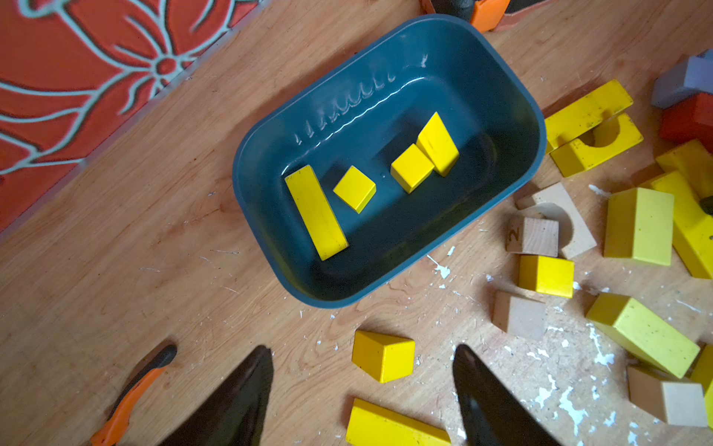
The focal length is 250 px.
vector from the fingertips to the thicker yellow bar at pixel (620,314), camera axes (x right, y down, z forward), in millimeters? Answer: (213, 26, 109)
